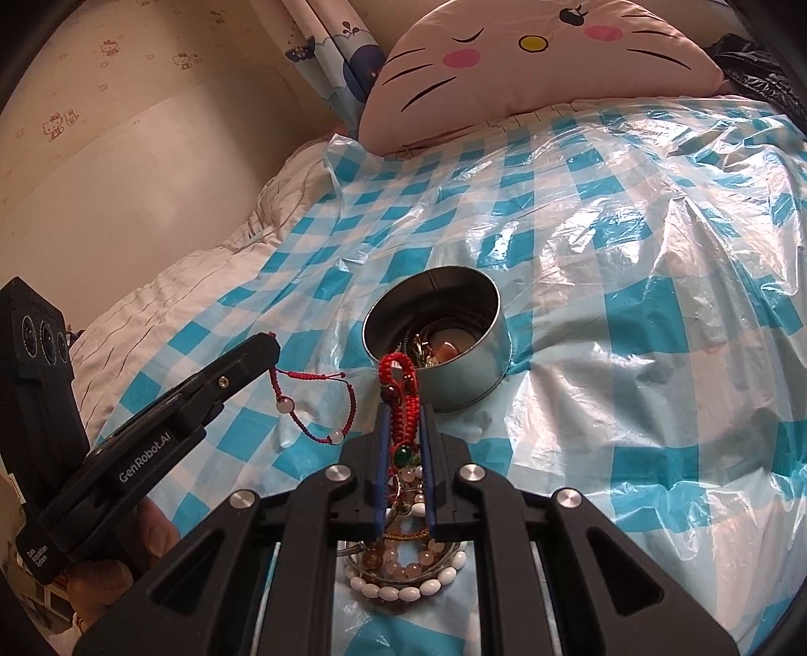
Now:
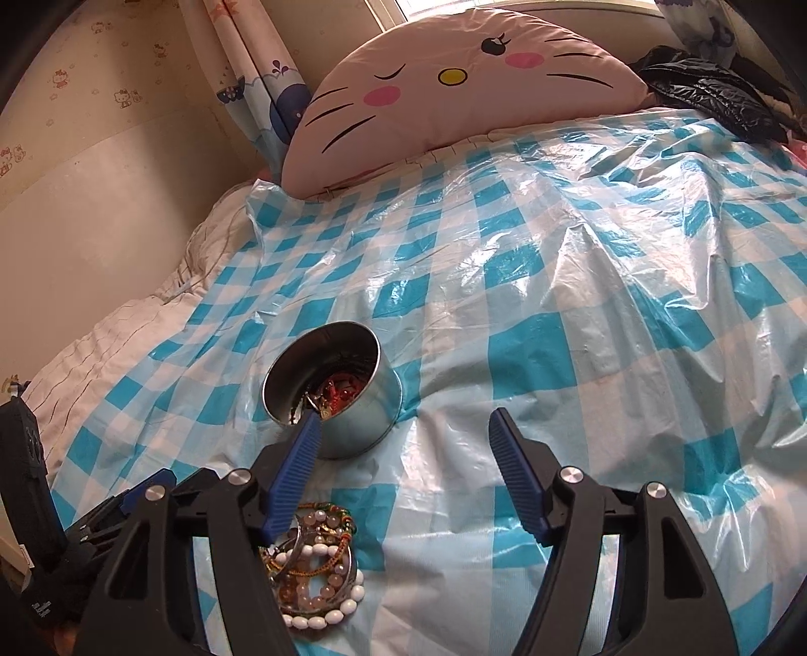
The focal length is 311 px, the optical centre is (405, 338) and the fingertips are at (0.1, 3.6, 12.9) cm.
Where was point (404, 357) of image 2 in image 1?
[513, 308]
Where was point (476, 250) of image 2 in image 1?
[579, 211]
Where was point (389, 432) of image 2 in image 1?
[498, 385]
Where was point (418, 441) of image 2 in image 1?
[533, 395]
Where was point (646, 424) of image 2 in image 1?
[751, 397]
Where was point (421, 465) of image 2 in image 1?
[538, 420]
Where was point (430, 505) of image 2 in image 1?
[547, 463]
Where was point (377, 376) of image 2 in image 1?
[496, 323]
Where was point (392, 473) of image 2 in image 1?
[507, 427]
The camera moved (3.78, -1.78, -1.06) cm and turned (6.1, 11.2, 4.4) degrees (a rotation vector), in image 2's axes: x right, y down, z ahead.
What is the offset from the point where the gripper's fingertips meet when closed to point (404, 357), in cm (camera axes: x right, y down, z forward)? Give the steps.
Same point in image 1: (513, 308)
Lens distortion: too large to triangulate
Estimated depth ≈ 25.8 cm
Right of the camera = (x - centre x) × depth / focal length = (404 - 405) × 25.8 / 311 = -0.1 cm
Down from the camera = (y - centre y) × depth / focal length = (357 - 338) × 25.8 / 311 = 1.6 cm
Offset = (right, down, depth) - fingertips = (-0.1, 1.6, 25.8) - (0.1, 3.6, 12.9) = (-0.2, -2.0, 12.9) cm
Would the fingertips close on that exact spot? no
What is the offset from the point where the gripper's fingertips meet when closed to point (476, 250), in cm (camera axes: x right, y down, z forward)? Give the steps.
Same point in image 1: (579, 211)
Lens distortion: too large to triangulate
Estimated depth ≈ 31.6 cm
Right of the camera ≈ 7.6 cm
Down from the camera ≈ -9.4 cm
Offset = (right, down, depth) - fingertips = (7.6, -9.4, 31.6) - (0.1, 3.6, 12.9) = (7.5, -13.0, 18.7) cm
Would the fingertips close on that exact spot? no
